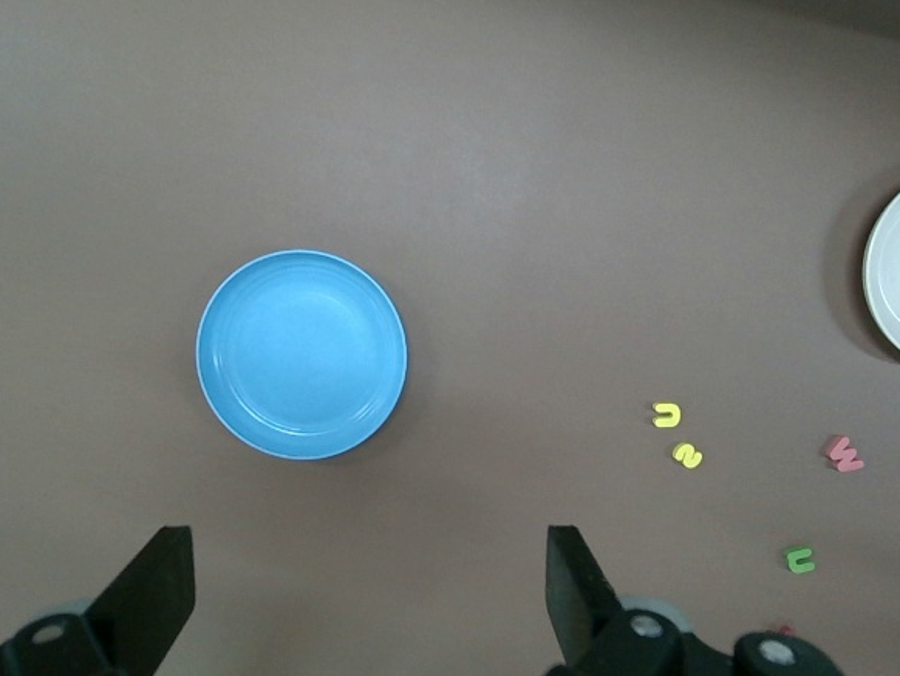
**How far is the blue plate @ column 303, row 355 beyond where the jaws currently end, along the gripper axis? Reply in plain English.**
The remaining forward travel before the fingers are even with the blue plate @ column 303, row 355 is 42 cm.

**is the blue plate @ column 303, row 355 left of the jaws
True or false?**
true

